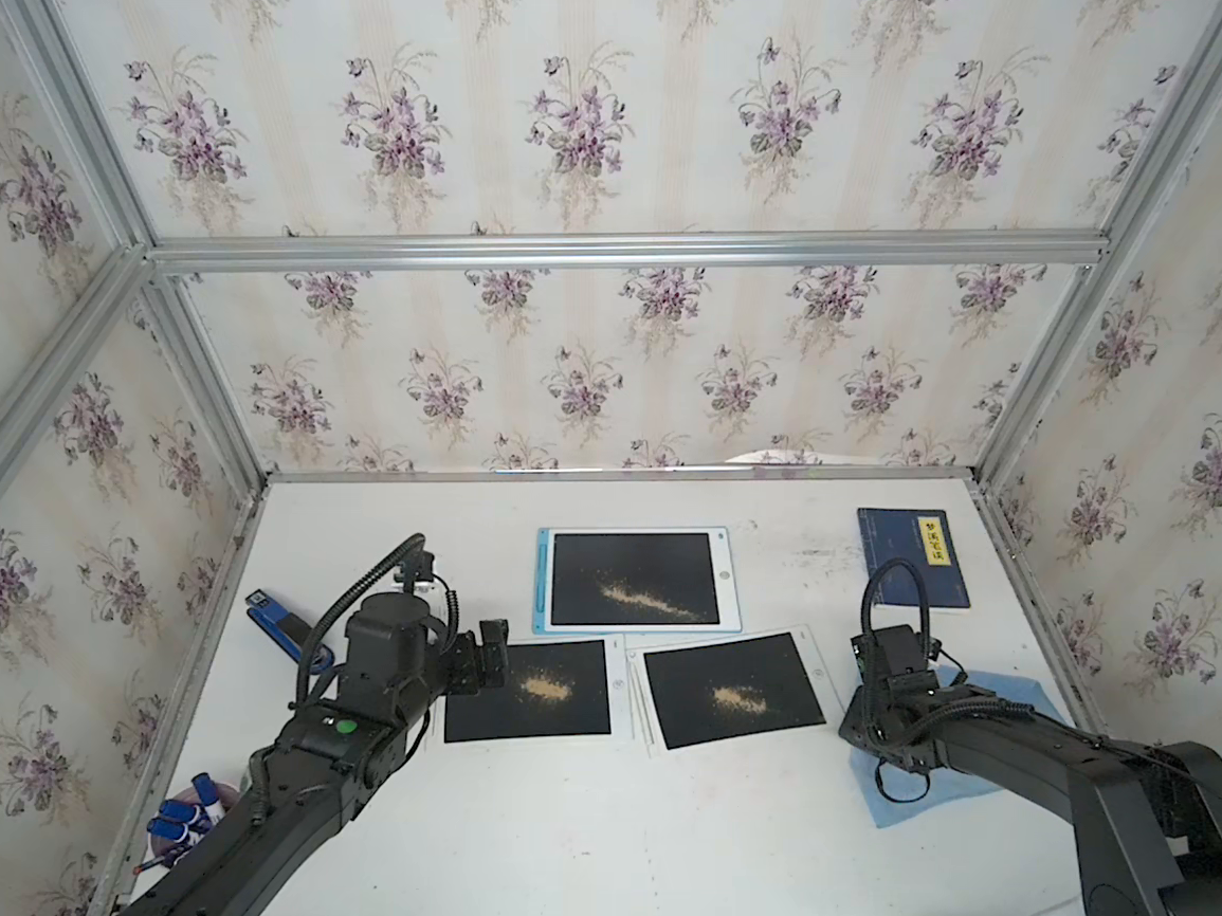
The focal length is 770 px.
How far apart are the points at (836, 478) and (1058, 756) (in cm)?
76.4
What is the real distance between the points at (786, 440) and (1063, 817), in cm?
81.7
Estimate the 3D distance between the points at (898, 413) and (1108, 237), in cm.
34.7
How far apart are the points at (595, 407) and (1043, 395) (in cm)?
66.0
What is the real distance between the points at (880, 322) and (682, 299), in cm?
28.4
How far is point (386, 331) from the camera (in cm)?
108.8
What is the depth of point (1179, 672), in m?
0.901
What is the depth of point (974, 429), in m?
1.236
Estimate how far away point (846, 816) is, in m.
0.901
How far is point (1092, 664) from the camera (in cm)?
105.1
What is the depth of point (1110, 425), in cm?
100.6
